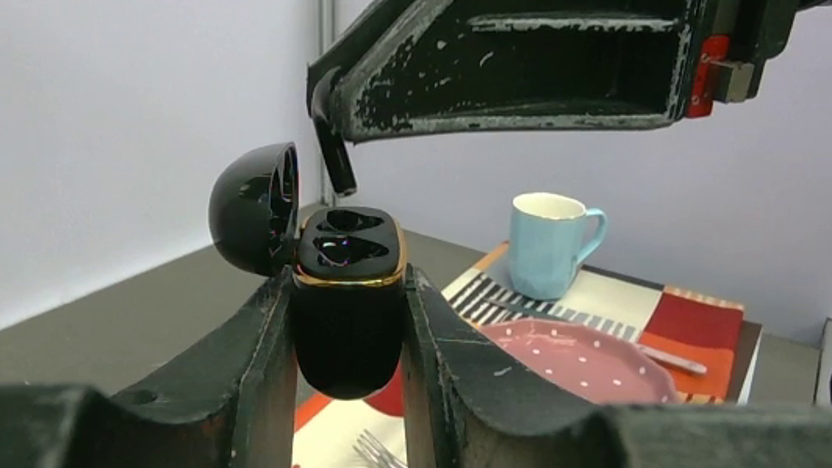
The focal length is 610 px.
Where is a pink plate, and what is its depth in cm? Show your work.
Pixel: (585, 360)
Edges: (485, 325), (676, 396)
Size in pixels = √((676 − 485)² + (396 − 325)²) = 204 px
Physical size ≈ 18.1 cm
Depth = focal length × physical size ÷ size in pixels = 610 × 18.1 ÷ 204 = 54.1 cm
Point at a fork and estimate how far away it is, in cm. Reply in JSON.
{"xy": [380, 460], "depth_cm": 47.5}
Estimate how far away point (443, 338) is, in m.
0.099
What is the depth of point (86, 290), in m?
0.774
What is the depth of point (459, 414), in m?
0.069
